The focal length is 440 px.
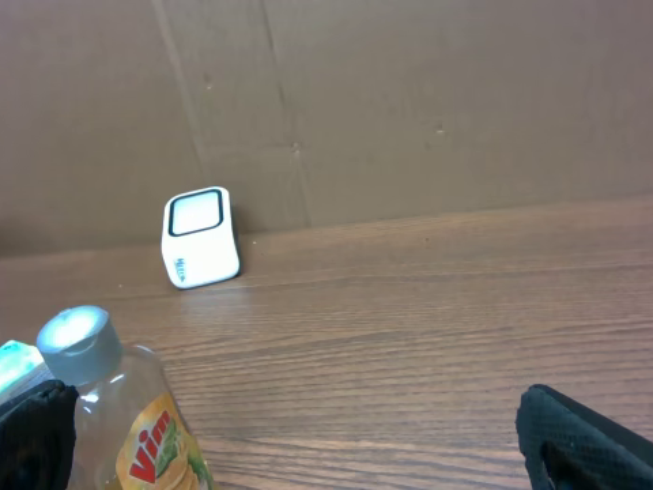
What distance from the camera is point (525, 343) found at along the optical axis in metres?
0.363

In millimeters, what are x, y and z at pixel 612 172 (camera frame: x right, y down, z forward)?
(352, -90, 554)

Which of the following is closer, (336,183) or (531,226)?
(531,226)

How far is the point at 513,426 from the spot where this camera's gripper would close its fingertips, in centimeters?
25.2

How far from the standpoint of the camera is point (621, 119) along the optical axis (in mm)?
525

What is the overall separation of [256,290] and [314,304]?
8.6 centimetres

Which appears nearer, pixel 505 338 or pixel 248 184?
pixel 505 338

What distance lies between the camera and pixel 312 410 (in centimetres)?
33.8

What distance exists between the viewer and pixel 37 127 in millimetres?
667

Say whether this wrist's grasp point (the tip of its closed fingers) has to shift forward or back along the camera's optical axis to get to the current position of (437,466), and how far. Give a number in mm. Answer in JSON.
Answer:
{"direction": "forward", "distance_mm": 184}

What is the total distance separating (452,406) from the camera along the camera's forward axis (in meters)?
0.319

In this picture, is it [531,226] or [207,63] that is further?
[207,63]

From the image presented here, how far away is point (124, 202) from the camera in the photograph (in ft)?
2.309

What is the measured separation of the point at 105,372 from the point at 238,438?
0.522 ft

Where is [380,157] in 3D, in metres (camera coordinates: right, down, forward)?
(0.071, -0.118, 0.595)

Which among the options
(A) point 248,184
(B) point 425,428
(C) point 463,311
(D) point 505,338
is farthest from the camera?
(A) point 248,184

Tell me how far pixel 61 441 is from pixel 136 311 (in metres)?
0.472

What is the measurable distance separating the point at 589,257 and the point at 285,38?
0.426 m

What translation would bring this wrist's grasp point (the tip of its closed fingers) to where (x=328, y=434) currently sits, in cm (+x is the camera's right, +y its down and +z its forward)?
(0.5, 10.1, 21.9)

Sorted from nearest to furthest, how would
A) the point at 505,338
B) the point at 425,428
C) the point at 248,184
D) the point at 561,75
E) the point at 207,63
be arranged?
the point at 425,428, the point at 505,338, the point at 561,75, the point at 207,63, the point at 248,184

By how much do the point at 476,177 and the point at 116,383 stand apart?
0.509m

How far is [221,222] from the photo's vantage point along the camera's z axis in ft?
1.801

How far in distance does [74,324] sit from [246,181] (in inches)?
18.72

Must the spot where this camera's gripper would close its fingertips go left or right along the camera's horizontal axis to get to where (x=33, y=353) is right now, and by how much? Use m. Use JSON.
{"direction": "left", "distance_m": 0.183}

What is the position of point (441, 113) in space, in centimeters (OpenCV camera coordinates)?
(14.3, -16.4, 55.5)

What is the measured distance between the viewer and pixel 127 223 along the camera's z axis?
72.4 cm

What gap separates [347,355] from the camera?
1.265ft
